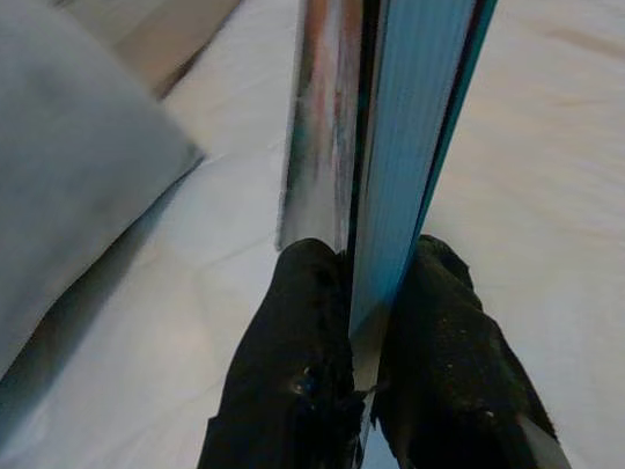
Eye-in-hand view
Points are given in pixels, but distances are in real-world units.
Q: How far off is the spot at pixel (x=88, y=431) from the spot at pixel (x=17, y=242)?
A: approximately 121 millimetres
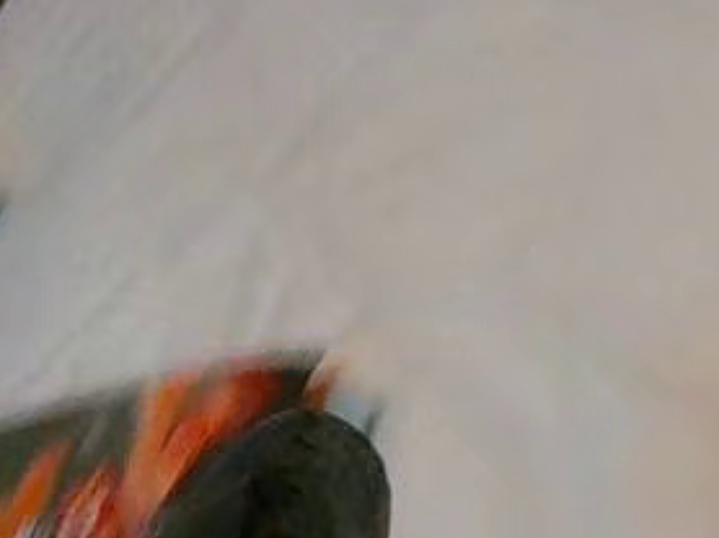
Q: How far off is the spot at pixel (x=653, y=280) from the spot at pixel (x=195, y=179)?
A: approximately 191 millimetres
